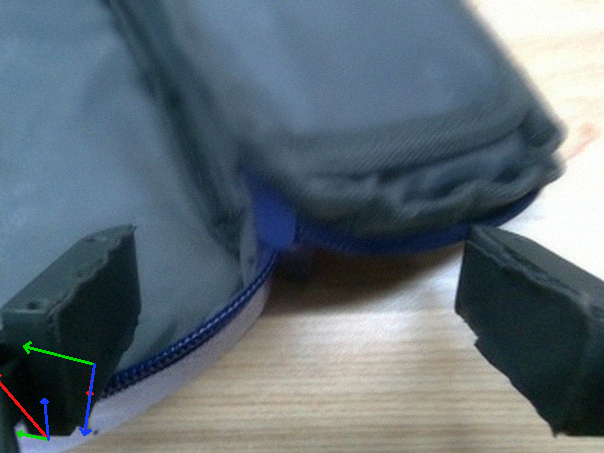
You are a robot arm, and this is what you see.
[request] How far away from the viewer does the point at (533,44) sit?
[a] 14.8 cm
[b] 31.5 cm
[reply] a
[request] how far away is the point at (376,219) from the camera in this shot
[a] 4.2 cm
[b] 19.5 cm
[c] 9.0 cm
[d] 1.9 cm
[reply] c
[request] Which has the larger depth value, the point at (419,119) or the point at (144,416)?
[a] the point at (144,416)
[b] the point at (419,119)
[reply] a
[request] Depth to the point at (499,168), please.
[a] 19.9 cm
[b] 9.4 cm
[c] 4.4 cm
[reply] b
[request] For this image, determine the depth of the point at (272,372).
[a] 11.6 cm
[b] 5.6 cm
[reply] a
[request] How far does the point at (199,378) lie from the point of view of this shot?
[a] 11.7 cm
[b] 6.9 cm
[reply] a
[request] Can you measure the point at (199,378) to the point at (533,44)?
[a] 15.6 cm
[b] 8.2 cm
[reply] a
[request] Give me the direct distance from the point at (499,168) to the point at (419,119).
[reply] 2.1 cm.
